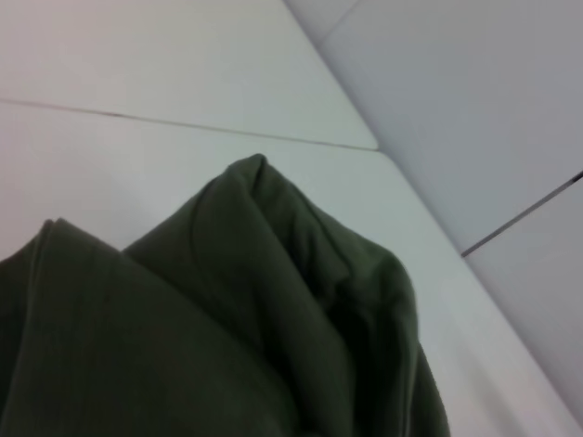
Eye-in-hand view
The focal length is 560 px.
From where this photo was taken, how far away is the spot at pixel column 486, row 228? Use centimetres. Around 72.2 centimetres
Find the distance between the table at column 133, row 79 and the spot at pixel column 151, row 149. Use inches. Around 3.0 inches
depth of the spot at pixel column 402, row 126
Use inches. Around 30.5 inches
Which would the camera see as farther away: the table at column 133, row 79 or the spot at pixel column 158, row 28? The spot at pixel column 158, row 28
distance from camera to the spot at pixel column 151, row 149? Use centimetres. Around 41.4 centimetres
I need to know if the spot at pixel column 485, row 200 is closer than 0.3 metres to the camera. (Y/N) N
